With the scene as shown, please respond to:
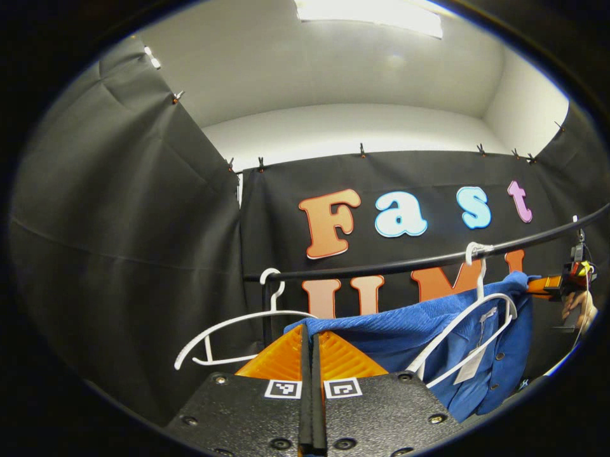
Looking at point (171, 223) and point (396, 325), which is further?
point (171, 223)

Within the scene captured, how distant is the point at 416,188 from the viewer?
0.862 meters

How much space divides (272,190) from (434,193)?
0.828 m

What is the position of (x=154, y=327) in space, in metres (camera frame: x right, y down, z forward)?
(-0.403, 0.296, 0.361)

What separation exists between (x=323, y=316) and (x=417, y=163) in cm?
97.5

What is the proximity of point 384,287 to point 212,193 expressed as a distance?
0.866m

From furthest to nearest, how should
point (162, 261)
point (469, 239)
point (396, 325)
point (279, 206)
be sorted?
point (279, 206) → point (469, 239) → point (162, 261) → point (396, 325)

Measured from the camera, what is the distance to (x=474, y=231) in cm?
66.6

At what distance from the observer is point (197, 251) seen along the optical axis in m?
0.659

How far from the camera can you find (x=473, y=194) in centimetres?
71.1

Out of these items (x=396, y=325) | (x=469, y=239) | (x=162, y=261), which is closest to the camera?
(x=396, y=325)

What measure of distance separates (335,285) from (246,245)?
47.1 cm

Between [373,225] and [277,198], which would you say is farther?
[277,198]

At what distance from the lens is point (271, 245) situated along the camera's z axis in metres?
0.963

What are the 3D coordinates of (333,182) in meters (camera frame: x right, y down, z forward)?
(0.147, -0.268, 1.005)

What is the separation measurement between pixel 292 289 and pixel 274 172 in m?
0.727

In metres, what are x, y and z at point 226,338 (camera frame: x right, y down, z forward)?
(-0.317, 0.496, 0.655)

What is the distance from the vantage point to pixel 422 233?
0.772 m

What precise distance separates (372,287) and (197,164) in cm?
92.0

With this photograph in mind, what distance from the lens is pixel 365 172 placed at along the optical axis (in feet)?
3.240

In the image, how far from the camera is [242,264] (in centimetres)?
93.2

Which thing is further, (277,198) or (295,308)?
(277,198)

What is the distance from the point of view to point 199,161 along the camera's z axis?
730 mm
